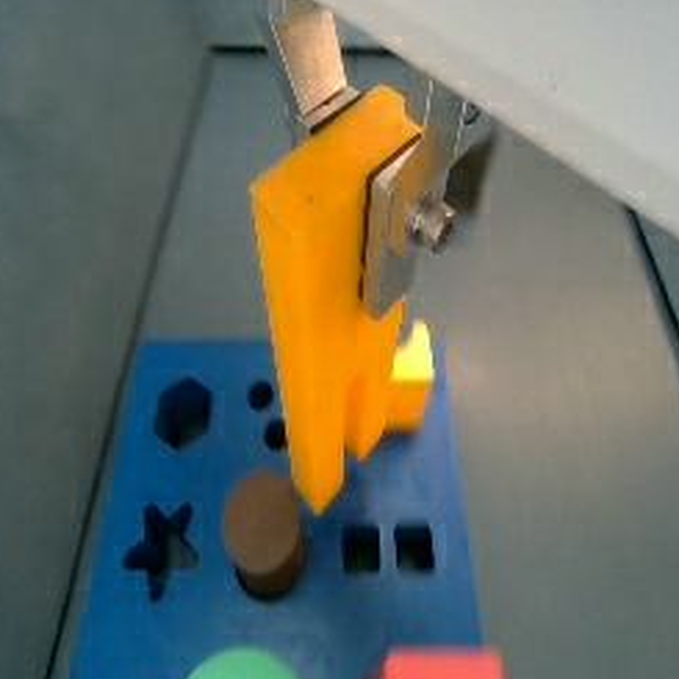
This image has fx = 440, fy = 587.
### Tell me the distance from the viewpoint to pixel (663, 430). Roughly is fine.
Approximately 0.36 meters

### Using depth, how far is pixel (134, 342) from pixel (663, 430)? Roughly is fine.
Approximately 0.45 meters

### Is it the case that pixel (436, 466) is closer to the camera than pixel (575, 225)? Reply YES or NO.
YES

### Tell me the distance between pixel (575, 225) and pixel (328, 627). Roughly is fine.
Approximately 0.39 meters

